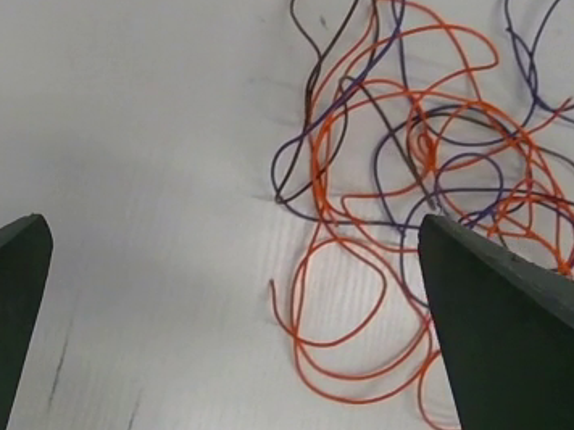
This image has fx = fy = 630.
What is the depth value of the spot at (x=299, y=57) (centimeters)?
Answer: About 33.1 cm.
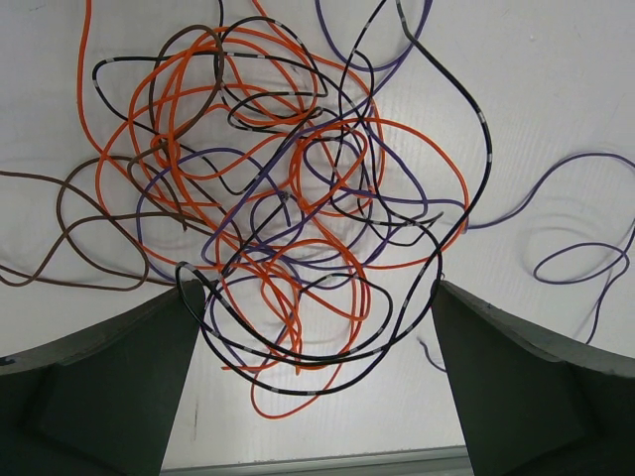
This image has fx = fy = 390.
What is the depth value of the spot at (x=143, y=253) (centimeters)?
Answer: About 21.2 cm.
